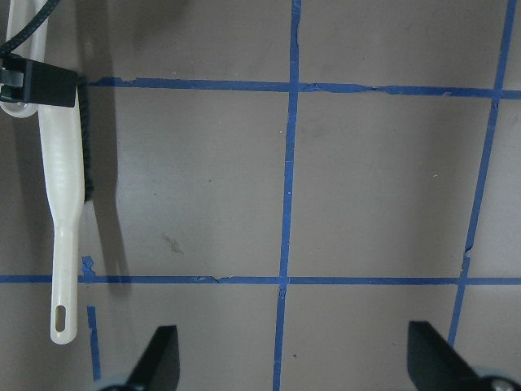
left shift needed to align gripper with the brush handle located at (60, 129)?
Yes
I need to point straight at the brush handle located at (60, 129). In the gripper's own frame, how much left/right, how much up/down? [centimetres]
left: 21.2 / up: 9.8
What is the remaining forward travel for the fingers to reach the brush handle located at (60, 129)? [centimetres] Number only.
22.5
